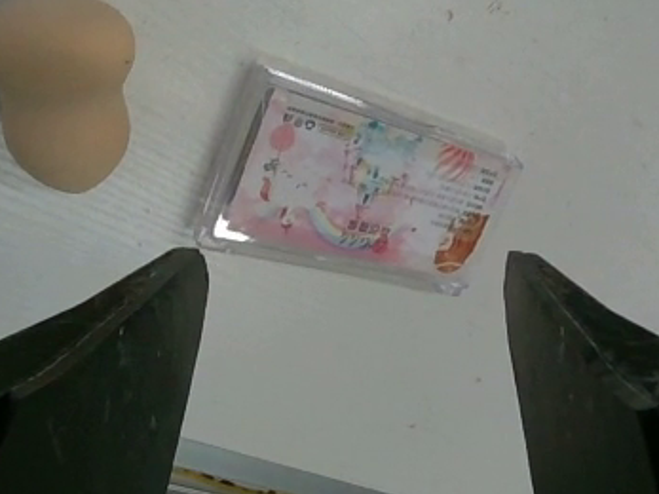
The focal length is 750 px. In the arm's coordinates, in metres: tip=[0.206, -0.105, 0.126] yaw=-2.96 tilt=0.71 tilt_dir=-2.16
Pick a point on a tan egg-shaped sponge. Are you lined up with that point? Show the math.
Tan egg-shaped sponge: pixel (54, 52)
Spot straight below the gripper: (187, 118)
Offset right in the picture ≈ -0.040 m
Offset up in the picture ≈ 0.032 m
Picture right, in the arm's axes = (cos(yaw), sin(yaw)) = (cos(-2.96), sin(-2.96)) = (-0.984, -0.181)
Picture up, in the arm's axes = (-sin(yaw), cos(yaw)) = (0.181, -0.984)
Move = offset right × picture right + offset up × picture up = -0.040 × (-0.984, -0.181) + 0.032 × (0.181, -0.984) = (0.045, -0.024) m
Goal = tip + move = (0.206, -0.105) + (0.045, -0.024) = (0.251, -0.129) m
Distance to move = √(0.045² + (-0.024)²) = 0.051 m
Lined up (within 0.02 m)? 0.051 ≥ 0.02, so no
